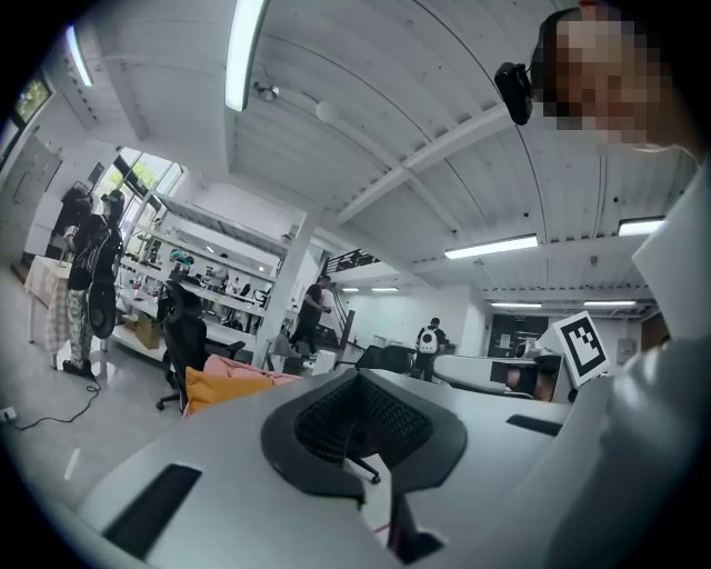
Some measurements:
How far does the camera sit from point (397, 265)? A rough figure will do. 11 feet
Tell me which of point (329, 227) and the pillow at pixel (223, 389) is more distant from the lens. point (329, 227)
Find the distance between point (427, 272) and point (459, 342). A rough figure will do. 6 feet
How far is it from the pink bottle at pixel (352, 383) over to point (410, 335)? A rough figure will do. not in this picture
